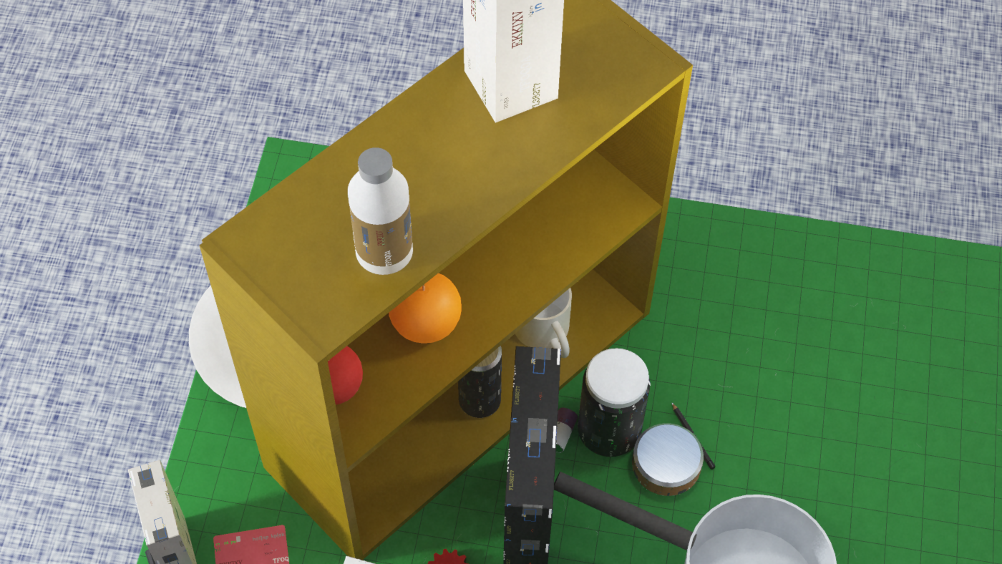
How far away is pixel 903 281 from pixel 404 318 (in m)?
0.751

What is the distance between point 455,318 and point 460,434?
298 mm

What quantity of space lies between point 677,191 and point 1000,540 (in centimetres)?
113.4

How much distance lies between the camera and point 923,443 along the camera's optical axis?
201.2cm

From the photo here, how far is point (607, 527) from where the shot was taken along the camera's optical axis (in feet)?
6.405

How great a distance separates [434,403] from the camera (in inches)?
79.62

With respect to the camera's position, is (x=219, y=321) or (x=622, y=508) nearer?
(x=622, y=508)

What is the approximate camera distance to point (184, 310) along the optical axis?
2805 mm

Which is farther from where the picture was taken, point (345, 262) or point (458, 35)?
point (458, 35)

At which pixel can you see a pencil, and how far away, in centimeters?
[688,427], 201.3 centimeters

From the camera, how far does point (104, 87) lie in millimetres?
3048

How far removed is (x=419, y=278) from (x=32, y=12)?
1.888m

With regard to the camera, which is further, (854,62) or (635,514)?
(854,62)

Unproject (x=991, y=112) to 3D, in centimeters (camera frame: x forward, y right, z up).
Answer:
(303.4, 92.0, 31.9)

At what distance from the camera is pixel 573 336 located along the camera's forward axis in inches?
81.58

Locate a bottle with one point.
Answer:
(380, 214)

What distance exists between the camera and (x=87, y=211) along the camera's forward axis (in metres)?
2.907

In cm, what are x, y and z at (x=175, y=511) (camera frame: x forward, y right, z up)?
(181.2, -36.4, -25.7)

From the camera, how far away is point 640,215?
186.5 centimetres
